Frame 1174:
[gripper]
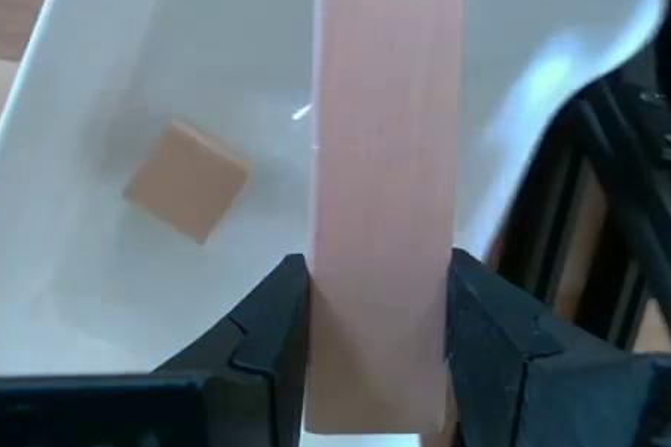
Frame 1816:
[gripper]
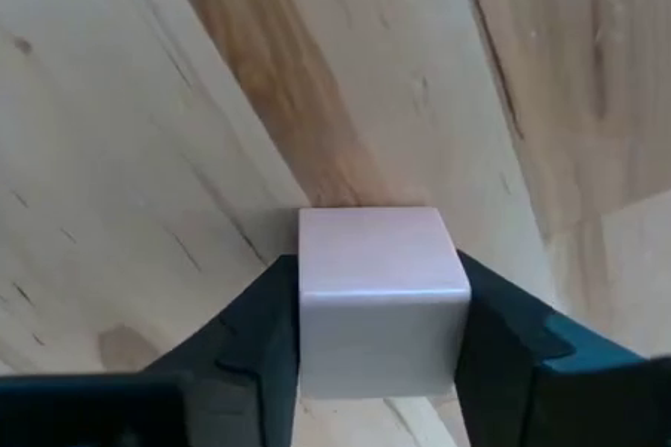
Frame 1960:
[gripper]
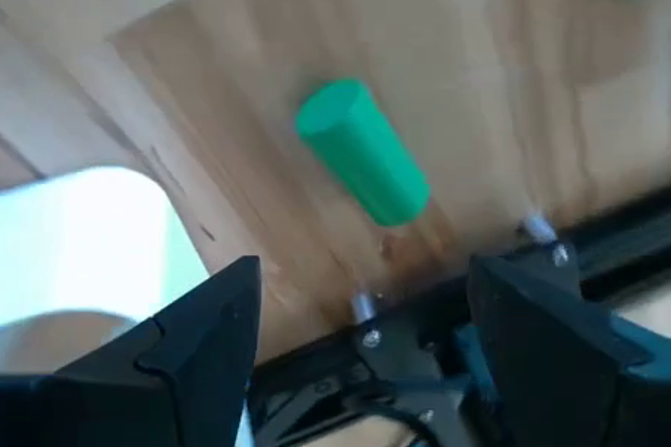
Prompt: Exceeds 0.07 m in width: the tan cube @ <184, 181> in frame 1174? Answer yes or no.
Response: No

